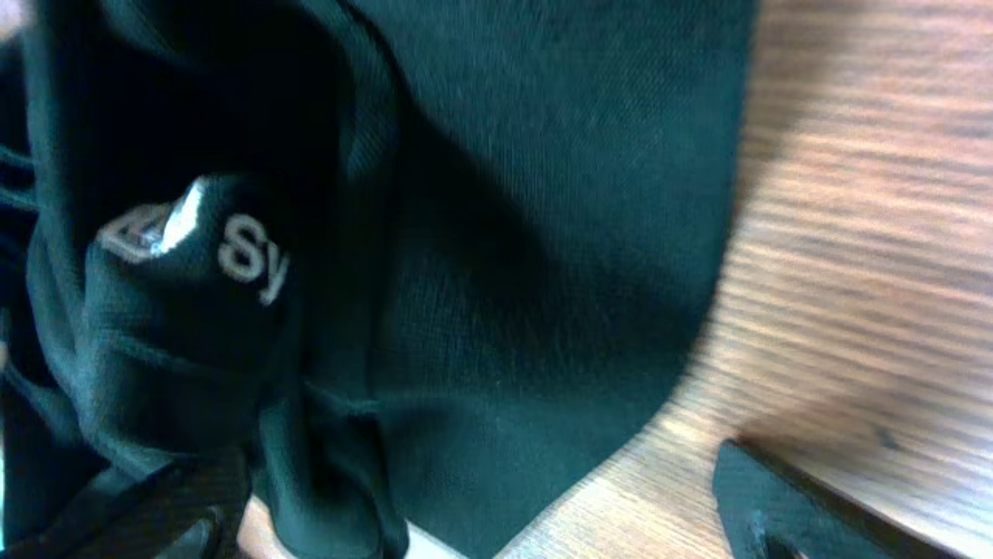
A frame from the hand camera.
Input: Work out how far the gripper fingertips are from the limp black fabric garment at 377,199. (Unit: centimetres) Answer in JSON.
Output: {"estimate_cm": 5.6}
